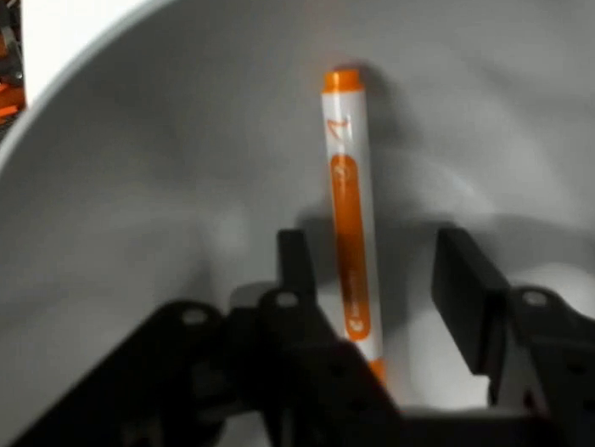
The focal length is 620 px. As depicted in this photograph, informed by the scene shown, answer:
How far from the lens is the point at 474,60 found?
0.144 meters

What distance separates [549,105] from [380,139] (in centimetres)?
4.2

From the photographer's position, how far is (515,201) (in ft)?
0.568

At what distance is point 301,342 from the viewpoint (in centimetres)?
10.7

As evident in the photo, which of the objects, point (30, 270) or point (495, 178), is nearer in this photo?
point (30, 270)

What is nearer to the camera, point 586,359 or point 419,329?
point 586,359

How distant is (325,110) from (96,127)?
0.062 m

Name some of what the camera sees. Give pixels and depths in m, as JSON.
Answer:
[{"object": "grey bowl", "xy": [115, 192], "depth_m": 0.131}, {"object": "orange marker", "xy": [352, 217], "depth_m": 0.163}]

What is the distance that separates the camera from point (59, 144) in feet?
0.349

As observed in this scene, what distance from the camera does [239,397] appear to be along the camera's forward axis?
121 mm

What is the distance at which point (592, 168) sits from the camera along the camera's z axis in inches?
6.23

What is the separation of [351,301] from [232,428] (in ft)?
0.166

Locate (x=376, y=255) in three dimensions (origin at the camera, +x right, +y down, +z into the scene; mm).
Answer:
(21, 9, 171)

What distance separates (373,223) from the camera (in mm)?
168

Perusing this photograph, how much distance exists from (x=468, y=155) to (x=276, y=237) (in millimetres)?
57

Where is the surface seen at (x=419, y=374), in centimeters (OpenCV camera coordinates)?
(3.6, 4.4, 18.7)

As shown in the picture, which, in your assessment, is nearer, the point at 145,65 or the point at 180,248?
the point at 145,65

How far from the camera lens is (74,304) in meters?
0.135
